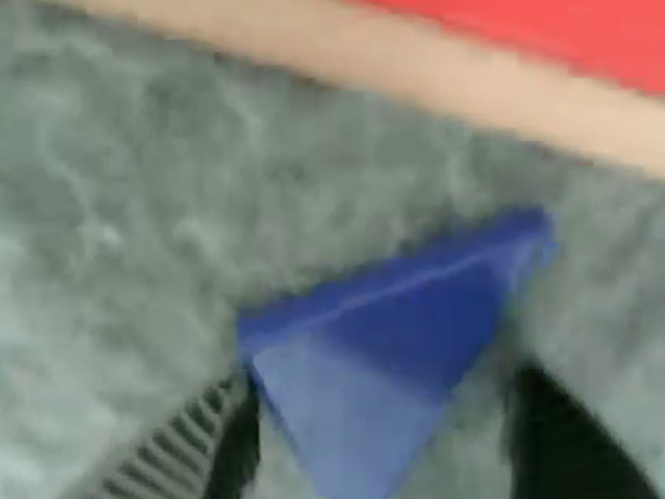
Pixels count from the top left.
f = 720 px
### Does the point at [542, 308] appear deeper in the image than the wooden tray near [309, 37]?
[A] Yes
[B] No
A

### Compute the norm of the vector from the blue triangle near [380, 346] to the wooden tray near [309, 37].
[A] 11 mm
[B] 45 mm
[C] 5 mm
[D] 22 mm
B

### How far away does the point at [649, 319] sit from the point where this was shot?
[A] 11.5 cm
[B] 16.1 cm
A

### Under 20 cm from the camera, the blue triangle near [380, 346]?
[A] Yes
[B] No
A

